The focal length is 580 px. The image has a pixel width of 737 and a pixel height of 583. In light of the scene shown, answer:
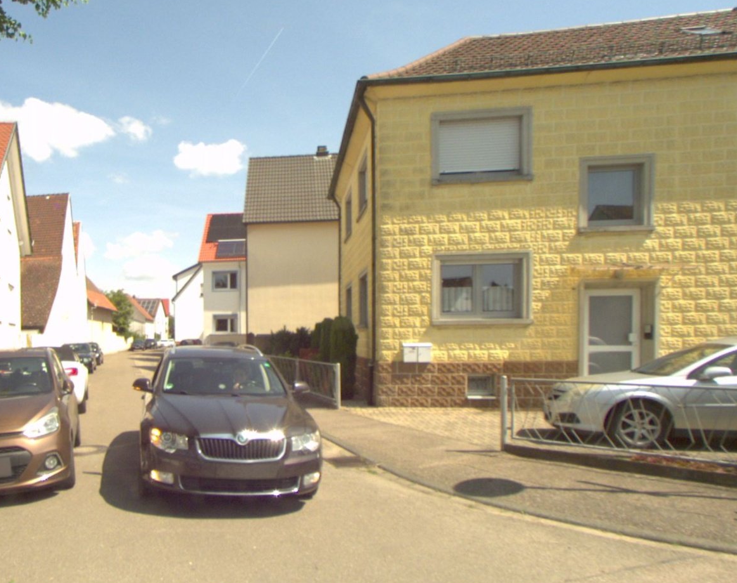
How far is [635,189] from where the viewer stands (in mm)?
13889

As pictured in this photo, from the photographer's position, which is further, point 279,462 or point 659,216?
point 659,216

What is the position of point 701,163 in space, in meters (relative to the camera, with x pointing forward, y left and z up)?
(13.61, -5.82, 2.29)

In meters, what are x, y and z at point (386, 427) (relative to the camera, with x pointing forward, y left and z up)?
(10.96, -0.21, -2.51)

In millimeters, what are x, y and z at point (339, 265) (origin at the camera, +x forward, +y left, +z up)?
(21352, 1247, 906)

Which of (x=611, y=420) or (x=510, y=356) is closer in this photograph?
(x=611, y=420)

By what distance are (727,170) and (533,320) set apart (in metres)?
4.32

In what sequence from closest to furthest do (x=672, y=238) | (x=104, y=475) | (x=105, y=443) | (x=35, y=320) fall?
(x=104, y=475)
(x=105, y=443)
(x=672, y=238)
(x=35, y=320)

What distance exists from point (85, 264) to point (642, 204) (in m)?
40.7

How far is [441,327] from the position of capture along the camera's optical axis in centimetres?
1269

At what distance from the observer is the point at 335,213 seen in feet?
84.7

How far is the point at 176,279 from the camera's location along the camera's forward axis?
168ft

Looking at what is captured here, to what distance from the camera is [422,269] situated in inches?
503

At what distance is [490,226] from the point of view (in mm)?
13053

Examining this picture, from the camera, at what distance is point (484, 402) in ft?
42.3

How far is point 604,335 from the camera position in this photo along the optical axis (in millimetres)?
13475

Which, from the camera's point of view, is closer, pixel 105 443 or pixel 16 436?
pixel 16 436

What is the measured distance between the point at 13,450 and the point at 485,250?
10211mm

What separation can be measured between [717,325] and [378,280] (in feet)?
20.5

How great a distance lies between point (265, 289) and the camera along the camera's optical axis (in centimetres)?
2514

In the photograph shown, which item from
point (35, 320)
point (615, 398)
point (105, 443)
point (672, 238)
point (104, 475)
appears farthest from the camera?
point (35, 320)

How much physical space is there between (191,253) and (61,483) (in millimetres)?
33833

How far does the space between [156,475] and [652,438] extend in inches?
260
